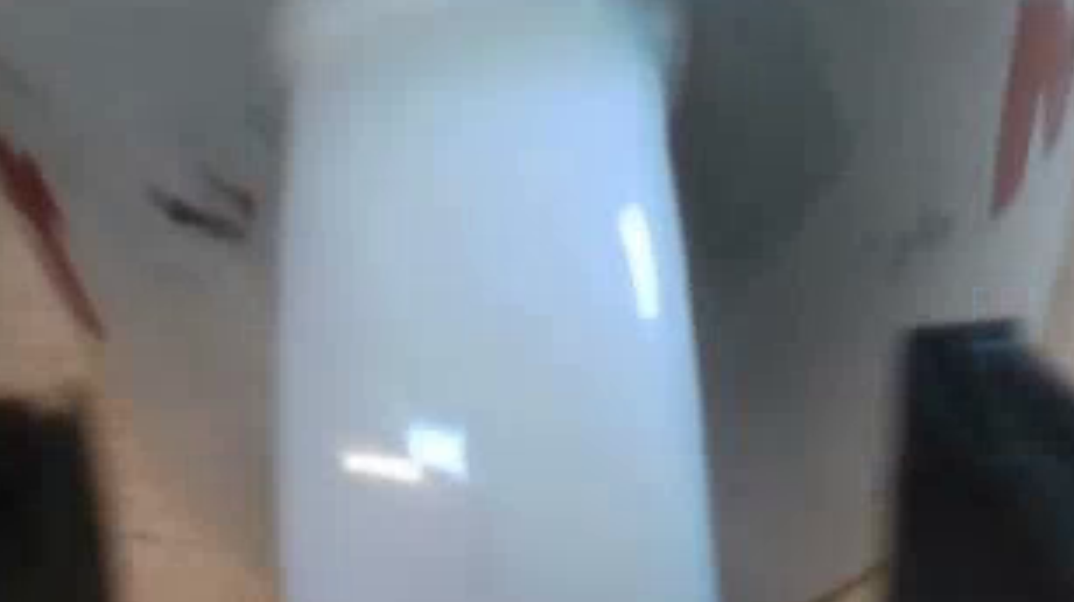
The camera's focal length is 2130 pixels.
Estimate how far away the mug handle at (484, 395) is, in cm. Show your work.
Actual size ≈ 1.7 cm
Opposite edges: (273, 412), (699, 378)
Size in pixels = sqrt((699 - 273)^2 + (412 - 378)^2) = 427 px
Depth = focal length * actual size / size in pixels = 2130 * 1.7 / 427 = 8.5 cm
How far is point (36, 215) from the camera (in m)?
0.128
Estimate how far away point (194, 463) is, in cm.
15.2
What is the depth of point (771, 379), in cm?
13.0
